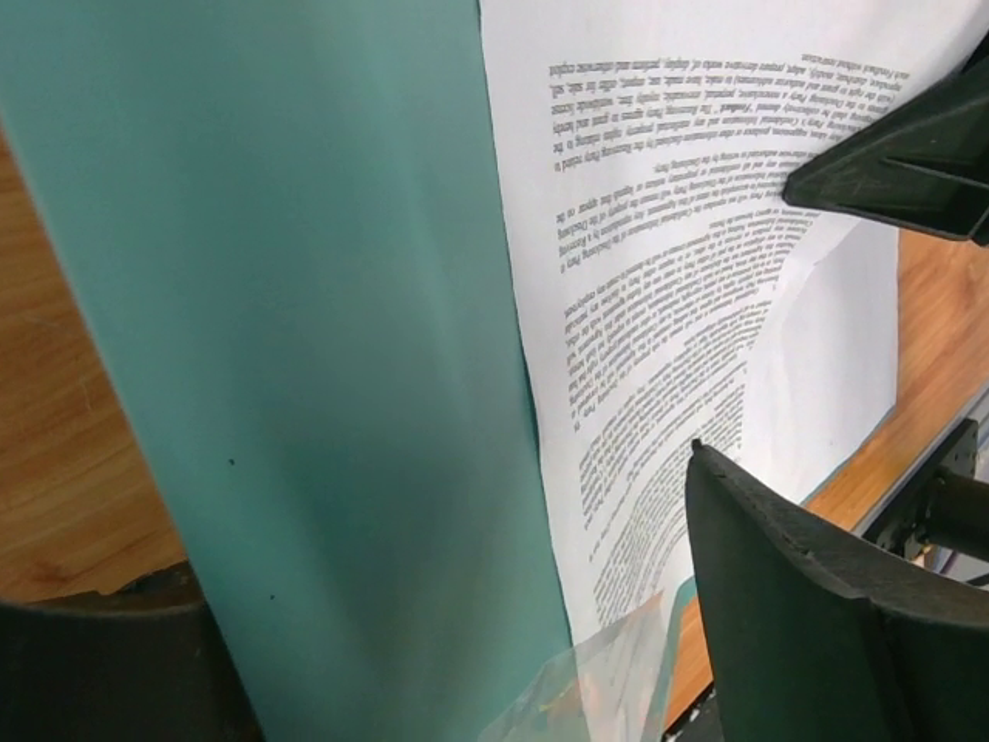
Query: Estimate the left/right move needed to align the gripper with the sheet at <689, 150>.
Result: Right: 4.6 cm
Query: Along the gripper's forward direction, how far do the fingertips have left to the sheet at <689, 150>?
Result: 12.4 cm
